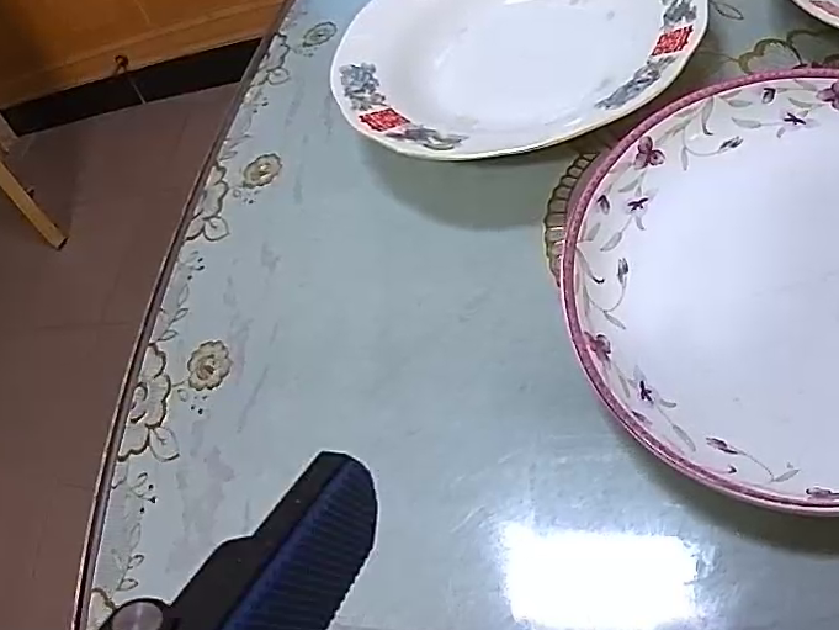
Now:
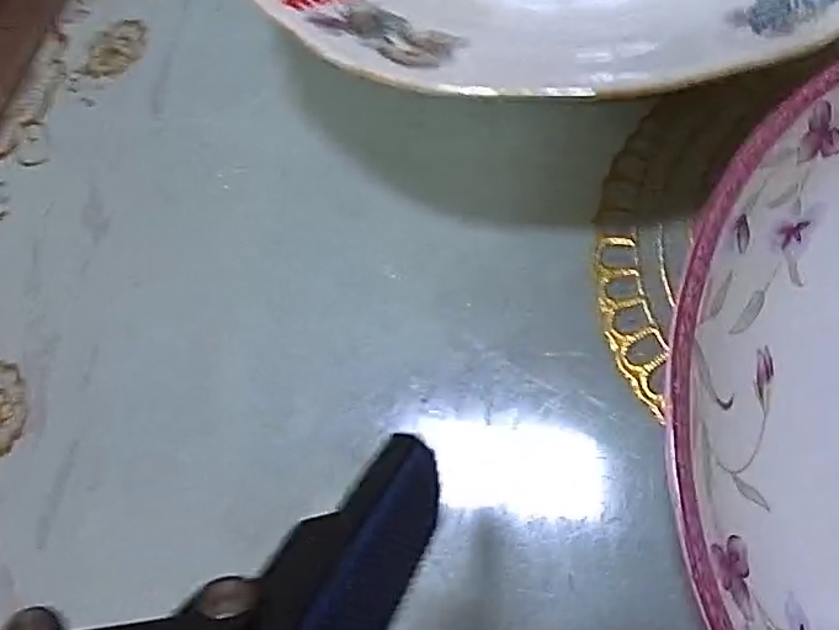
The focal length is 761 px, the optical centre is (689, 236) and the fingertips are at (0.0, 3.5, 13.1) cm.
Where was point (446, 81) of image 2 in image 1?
[458, 154]
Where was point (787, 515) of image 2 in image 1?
[636, 330]
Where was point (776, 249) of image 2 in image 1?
[627, 212]
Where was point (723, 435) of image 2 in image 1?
[598, 294]
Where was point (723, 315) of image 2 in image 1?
[596, 240]
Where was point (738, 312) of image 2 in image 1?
[605, 240]
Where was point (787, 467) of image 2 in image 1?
[638, 310]
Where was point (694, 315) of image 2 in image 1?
[575, 239]
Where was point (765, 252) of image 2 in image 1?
[620, 213]
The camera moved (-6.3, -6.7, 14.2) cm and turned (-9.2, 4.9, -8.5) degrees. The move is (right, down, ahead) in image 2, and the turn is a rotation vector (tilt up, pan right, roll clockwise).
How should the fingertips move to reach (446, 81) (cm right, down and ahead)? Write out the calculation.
Same point in image 1: (458, 154)
Lens distortion: small
Corrected for the turn = (458, 154) rotated by (9.2, -4.9, 8.5) degrees = (401, -18)
Shift in y = -18 - 81 = -99 px
Pixels from centre = -18 - 236 = -254 px
Depth = (focal length × move down - pixels from centre × move ahead) / shift = (761 × (-6.7) - (-254) × 14.2) / (-99) = (-5098.7 - (-3606.8)) / (-99) = -1491.9 / (-99) = 15.1 cm
Right of the camera ≈ -5.1 cm
Down from the camera ≈ -3.2 cm
From the fingertips = (right, down, depth) - fingertips = (-5.1, -3.2, 15.1) - (0.0, 3.5, 13.1) = (-5.1, -6.7, 2.0) cm
Is that point where the fingertips would close? no
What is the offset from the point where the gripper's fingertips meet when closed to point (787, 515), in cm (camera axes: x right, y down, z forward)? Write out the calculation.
Same point in image 1: (636, 330)
Lens distortion: small
Corrected for the turn = (636, 330) rotated by (9.2, -4.9, 8.5) degrees = (566, 194)
Shift in y = 194 - 515 = -321 px
Pixels from centre = 194 - 236 = -42 px
Depth = (focal length × move down - pixels from centre × move ahead) / shift = (761 × (-6.7) - (-42) × 14.2) / (-321) = (-5098.7 - (-596.4)) / (-321) = -4502.3 / (-321) = 14.0 cm
Right of the camera ≈ 1.9 cm
Down from the camera ≈ 5.4 cm
From the fingertips = (right, down, depth) - fingertips = (1.9, 5.4, 14.0) - (0.0, 3.5, 13.1) = (1.9, 1.9, 0.9) cm
Is that point where the fingertips would close? no
